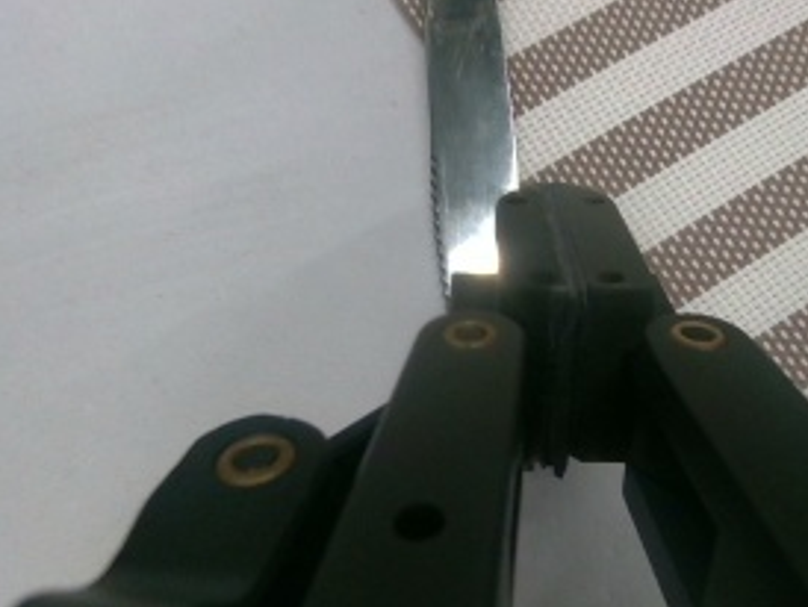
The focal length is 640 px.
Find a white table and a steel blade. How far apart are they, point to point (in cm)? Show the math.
White table: pixel (131, 169), depth ≈ 11.5 cm
Steel blade: pixel (467, 110), depth ≈ 11.5 cm
Offset in the image plane ≈ 6.2 cm
Depth offset = 11.5 - 11.5 = 0.0 cm
Distance = sqrt(offset in the image plane^2 + depth offset^2) = sqrt(6.2^2 + 0.0^2) = 6.2 cm
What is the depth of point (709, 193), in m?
0.115
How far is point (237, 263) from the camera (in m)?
0.111
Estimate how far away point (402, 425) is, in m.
0.064
